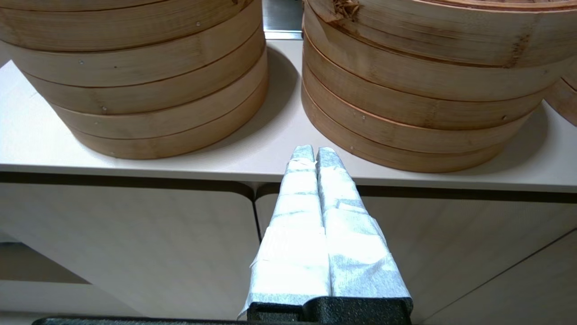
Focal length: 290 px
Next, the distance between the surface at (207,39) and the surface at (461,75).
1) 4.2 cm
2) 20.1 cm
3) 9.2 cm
2
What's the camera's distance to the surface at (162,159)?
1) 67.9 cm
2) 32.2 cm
2
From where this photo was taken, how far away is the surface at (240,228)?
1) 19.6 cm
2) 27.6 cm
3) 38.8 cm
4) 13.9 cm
3
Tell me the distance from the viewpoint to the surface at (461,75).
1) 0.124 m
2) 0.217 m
2
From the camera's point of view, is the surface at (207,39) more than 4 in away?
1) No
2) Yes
2
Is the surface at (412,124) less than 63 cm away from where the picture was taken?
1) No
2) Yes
2
